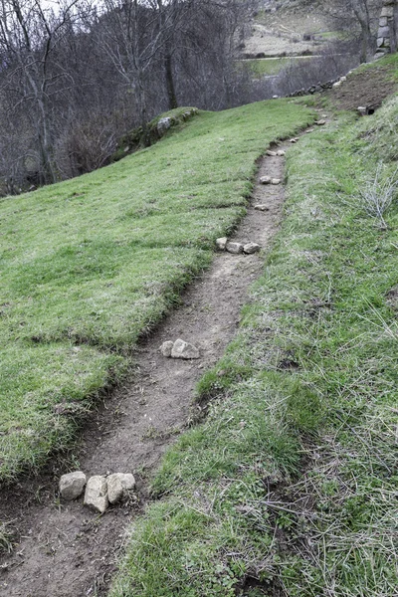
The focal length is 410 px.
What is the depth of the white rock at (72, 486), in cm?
333.2
